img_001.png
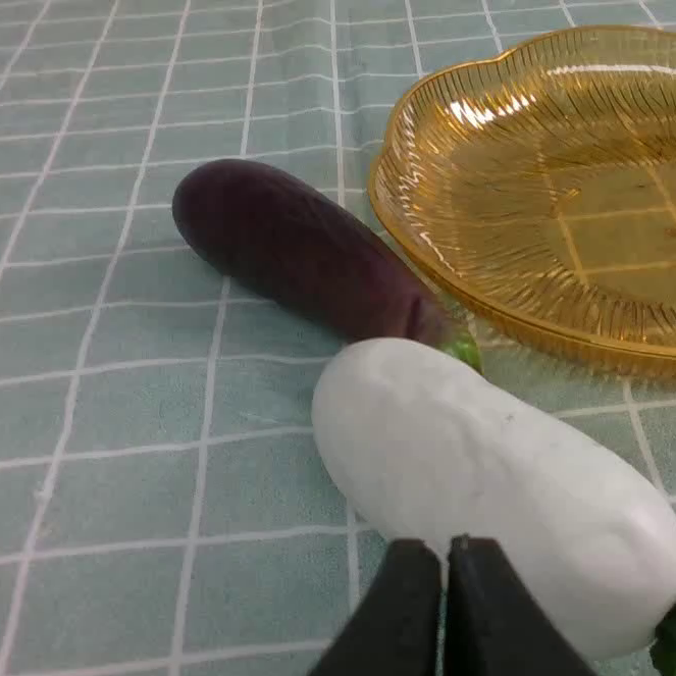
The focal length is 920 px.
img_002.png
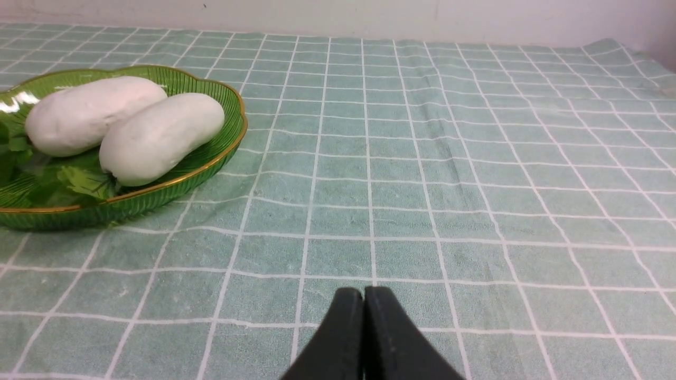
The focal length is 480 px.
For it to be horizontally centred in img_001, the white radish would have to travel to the left.
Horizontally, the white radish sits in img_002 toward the left.
